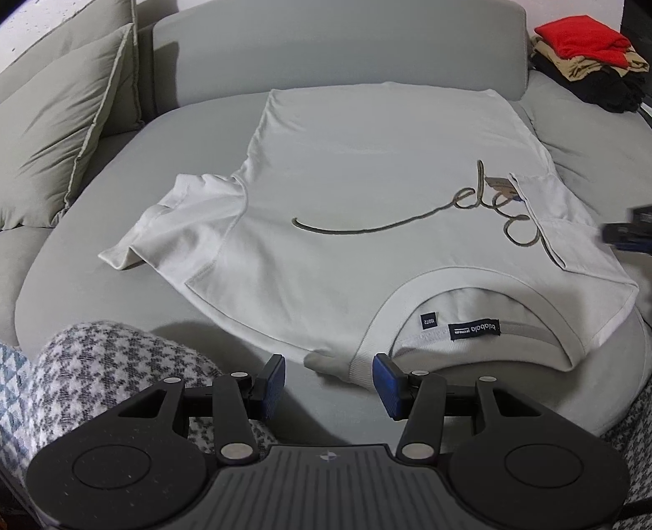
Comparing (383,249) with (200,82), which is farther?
(200,82)

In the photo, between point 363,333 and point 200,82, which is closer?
point 363,333

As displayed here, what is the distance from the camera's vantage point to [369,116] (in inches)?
16.84

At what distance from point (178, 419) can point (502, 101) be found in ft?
2.178

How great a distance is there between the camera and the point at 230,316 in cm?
21.2

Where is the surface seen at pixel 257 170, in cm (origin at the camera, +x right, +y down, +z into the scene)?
(-8.2, -11.4, 35.1)

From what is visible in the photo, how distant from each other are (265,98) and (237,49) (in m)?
0.178

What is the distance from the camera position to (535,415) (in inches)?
2.50

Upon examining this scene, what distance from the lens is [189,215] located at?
294mm

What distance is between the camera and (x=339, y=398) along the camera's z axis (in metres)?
0.182

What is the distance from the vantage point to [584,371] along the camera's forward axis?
0.535ft

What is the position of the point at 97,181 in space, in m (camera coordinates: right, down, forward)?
(-0.420, -0.162, 0.441)

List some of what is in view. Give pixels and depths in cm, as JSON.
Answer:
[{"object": "sofa", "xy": [78, 243], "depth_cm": 32.9}, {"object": "white T-shirt", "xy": [369, 202], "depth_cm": 29.5}]

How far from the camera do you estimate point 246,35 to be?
52.1 centimetres

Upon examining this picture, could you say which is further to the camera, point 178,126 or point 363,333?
point 178,126

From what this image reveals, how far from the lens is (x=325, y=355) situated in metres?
0.190

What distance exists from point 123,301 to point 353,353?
0.743 ft

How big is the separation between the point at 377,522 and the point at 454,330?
0.172 metres
